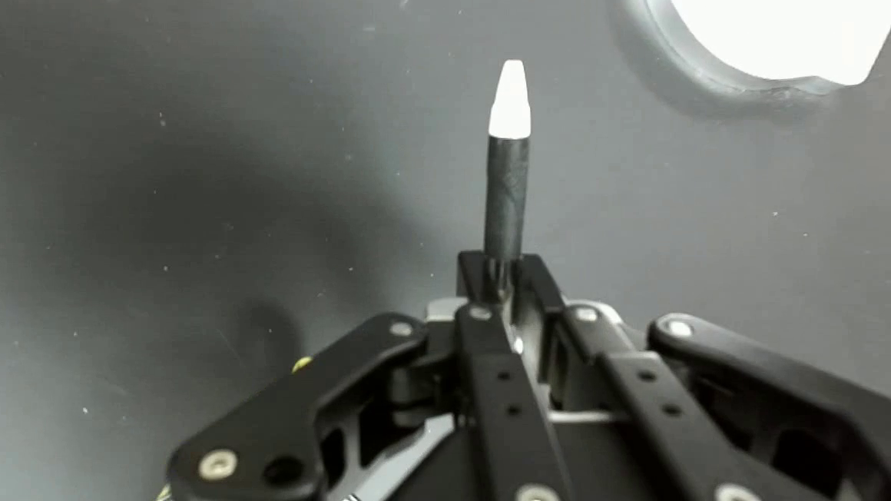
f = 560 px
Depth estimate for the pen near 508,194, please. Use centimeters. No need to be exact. ~16 cm
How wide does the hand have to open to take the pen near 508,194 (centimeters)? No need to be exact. ~1 cm
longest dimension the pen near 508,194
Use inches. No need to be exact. ~3 in
